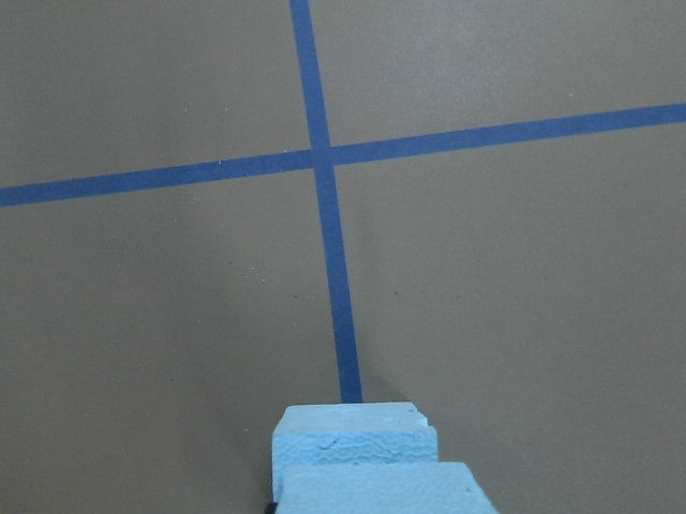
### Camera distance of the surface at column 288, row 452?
167 mm

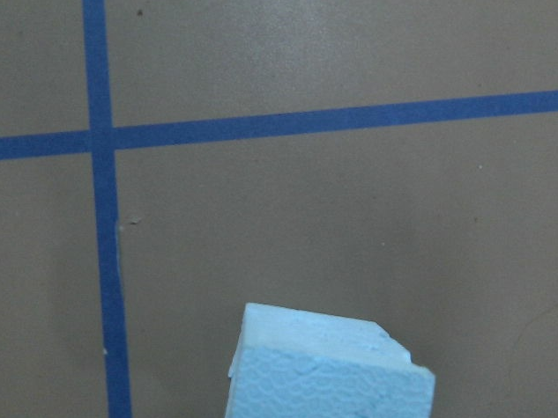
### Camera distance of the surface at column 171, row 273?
177 mm

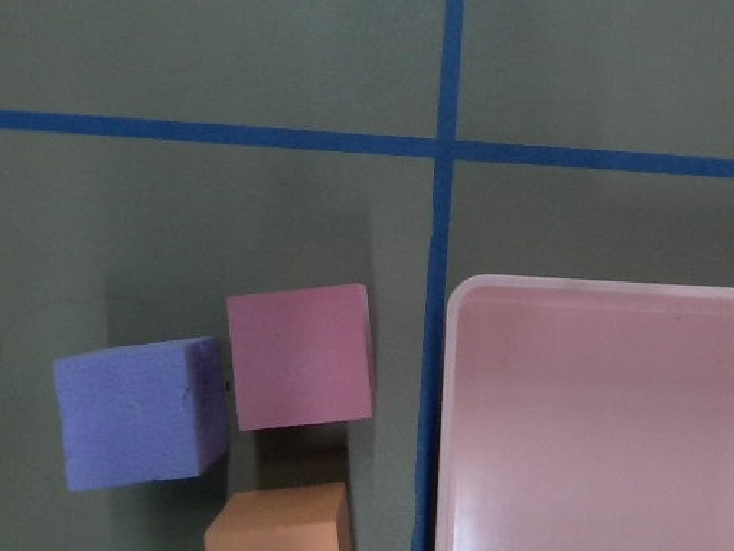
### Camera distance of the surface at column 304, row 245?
360 mm

